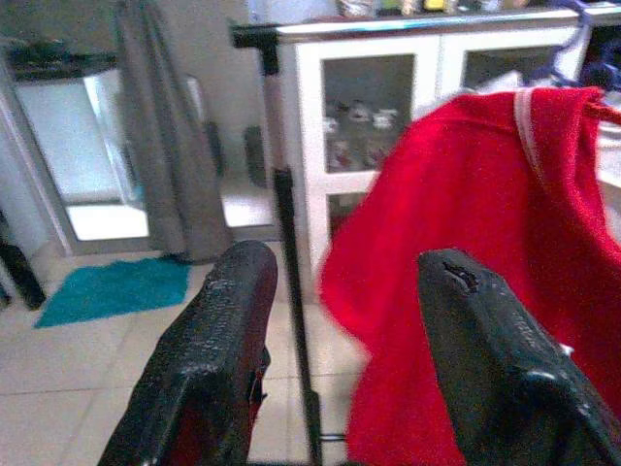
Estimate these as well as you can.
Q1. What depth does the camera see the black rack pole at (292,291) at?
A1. 0.600 m.

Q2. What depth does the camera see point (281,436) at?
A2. 0.891 m.

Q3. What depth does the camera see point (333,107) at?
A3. 0.983 m.

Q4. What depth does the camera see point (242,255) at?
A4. 0.089 m.

